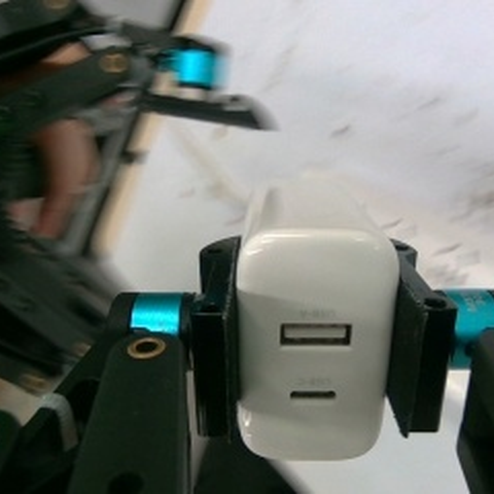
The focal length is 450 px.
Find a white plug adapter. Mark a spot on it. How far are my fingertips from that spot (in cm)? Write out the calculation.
Where the fingertips would meet: at (292, 272), depth ≈ 11.2 cm
White plug adapter: at (320, 266), depth ≈ 8.0 cm
Forward = object depth - fingertip depth = 8.0 - 11.2 = -3.2 cm
Right of the fingertips ≈ 0.3 cm
Down from the fingertips ≈ -0.3 cm
Distance = sqrt(forward^2 + right^2 + down^2) = sqrt((-3.2)^2 + 0.3^2 + (-0.3)^2) = 3.2 cm
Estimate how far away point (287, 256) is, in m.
0.08
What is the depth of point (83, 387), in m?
0.07
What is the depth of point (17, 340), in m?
0.15
